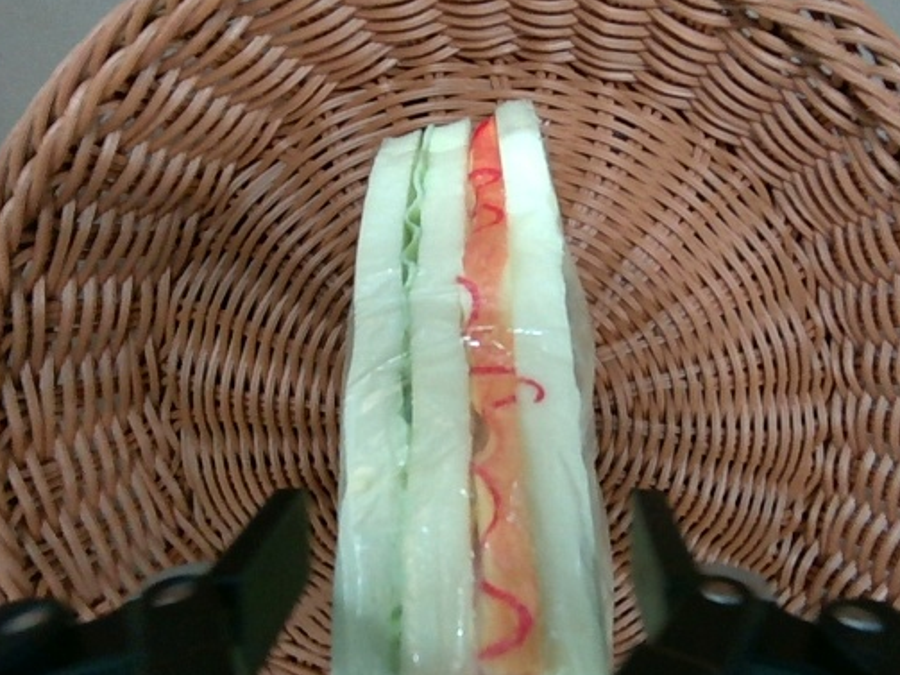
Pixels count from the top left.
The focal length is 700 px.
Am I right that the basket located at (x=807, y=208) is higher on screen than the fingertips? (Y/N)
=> Y
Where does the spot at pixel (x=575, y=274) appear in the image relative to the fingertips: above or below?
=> above
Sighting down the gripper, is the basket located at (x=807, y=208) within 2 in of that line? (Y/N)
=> N
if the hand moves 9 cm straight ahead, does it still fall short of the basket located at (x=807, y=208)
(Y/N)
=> N
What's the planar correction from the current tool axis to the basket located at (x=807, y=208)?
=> 3.8 in right; 2.7 in up
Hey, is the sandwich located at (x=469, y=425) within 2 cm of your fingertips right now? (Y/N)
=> N
